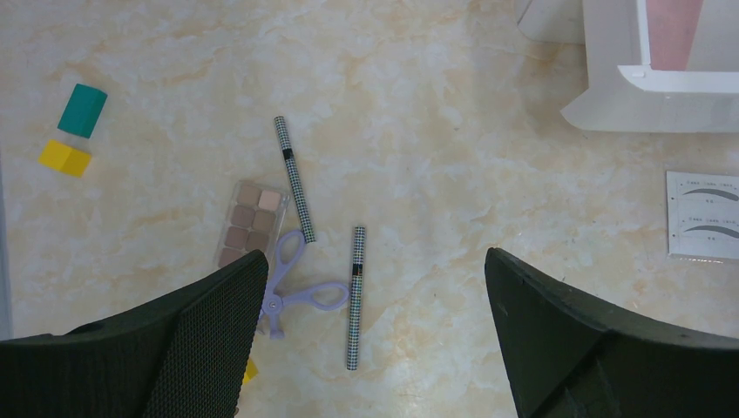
Gripper needs clearance from the nude palette @ <250, 224>. Right or left? Right
Which side of the purple curler @ <273, 304> are the jaws on in the picture, left or right? Right
Given the purple curler @ <273, 304>, is the nude palette @ <250, 224> down or up from it in the picture? Up
